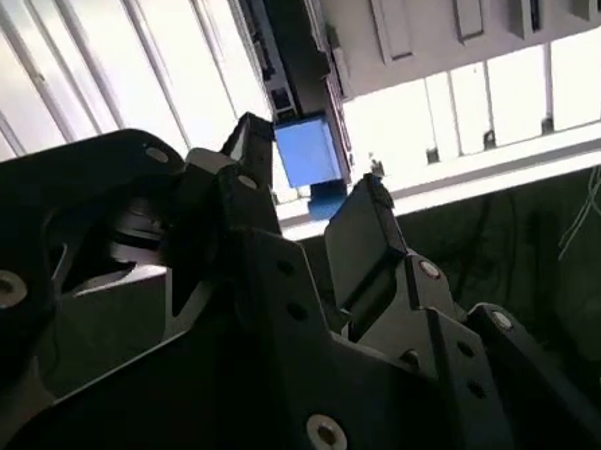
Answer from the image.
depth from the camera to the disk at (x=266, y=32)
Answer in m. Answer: About 0.178 meters.
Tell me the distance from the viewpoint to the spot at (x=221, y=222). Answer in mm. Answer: About 105 millimeters.
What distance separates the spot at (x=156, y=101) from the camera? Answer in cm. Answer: About 35.1 centimeters.
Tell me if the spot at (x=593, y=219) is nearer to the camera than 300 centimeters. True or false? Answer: True.
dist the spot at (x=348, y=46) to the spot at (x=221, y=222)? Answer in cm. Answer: About 25.0 centimeters.
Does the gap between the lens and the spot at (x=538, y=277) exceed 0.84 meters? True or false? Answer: True.
